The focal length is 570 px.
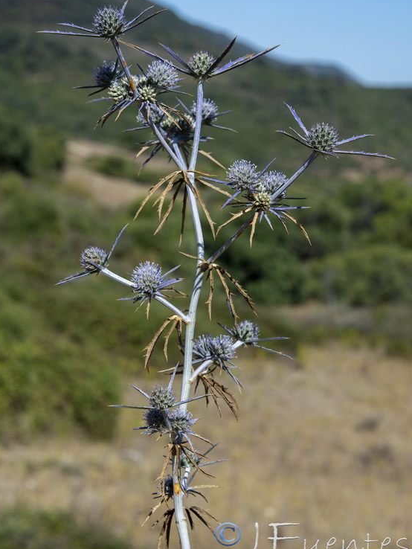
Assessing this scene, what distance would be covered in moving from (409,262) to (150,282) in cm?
3986

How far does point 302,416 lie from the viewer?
873 inches

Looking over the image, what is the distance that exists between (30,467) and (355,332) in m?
22.3

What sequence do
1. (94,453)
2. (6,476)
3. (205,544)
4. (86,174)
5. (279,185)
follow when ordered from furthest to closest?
(86,174)
(94,453)
(6,476)
(205,544)
(279,185)

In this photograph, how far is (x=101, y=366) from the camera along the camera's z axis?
1847cm

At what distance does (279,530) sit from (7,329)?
11440mm

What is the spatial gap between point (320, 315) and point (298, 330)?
167 inches

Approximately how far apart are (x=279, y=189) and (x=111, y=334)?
961 inches

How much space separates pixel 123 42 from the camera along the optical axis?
5.52ft

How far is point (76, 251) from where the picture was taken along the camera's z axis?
34.6 metres

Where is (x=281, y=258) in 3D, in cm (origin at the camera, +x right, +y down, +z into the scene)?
(490, -104, 3696)

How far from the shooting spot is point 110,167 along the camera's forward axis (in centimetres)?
7027

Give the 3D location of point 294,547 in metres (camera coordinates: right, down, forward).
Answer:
(1.75, 5.39, 11.19)

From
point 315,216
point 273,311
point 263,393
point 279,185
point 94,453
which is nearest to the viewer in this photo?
point 279,185

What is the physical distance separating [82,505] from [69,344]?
33.3 ft

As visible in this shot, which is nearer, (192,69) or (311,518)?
(192,69)

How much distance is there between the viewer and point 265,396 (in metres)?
24.0

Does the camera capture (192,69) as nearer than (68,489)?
Yes

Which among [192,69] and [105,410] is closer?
[192,69]

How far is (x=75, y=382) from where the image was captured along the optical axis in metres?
17.4

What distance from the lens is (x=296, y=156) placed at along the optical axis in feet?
252

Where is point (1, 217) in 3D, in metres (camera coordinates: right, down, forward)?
(-12.50, -3.48, 34.89)

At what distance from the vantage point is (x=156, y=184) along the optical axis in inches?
69.4
